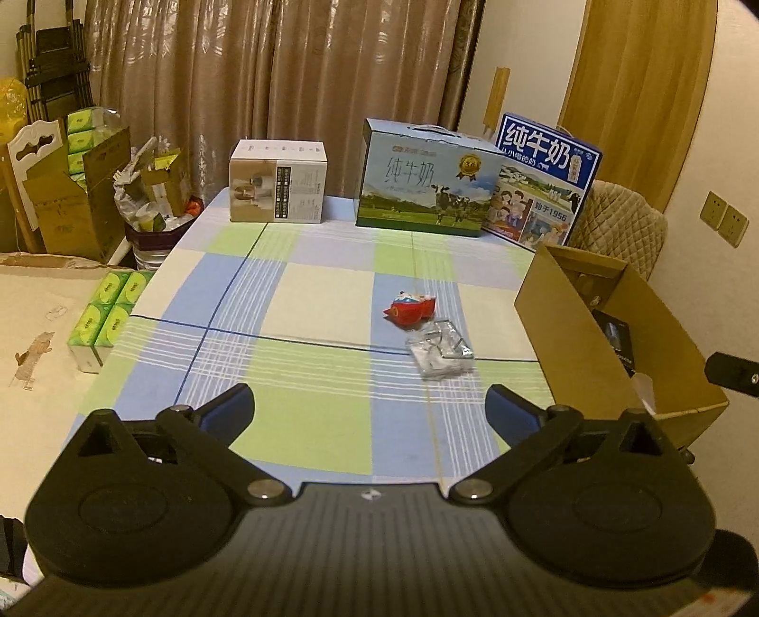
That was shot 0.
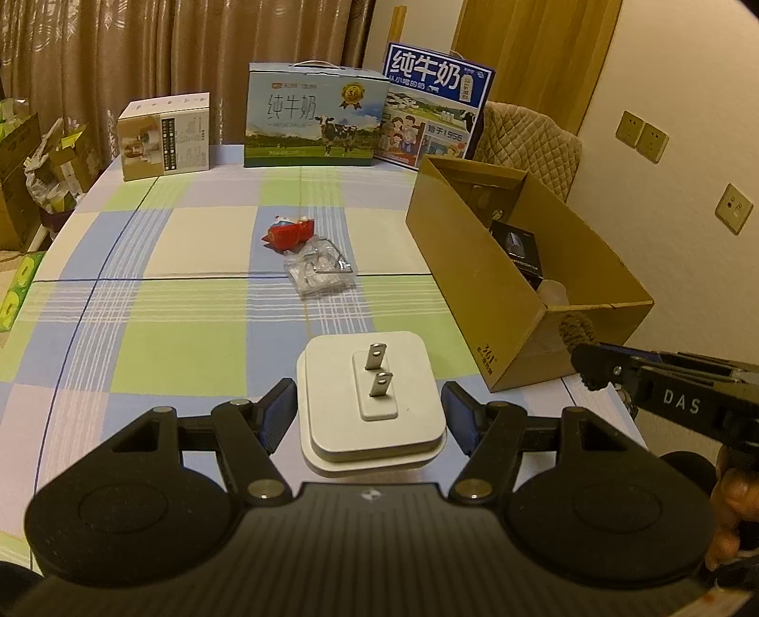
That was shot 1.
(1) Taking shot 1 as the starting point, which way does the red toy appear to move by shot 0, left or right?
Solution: right
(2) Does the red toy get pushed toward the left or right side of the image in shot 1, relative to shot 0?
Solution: left
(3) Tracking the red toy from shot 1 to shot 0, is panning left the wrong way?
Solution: yes
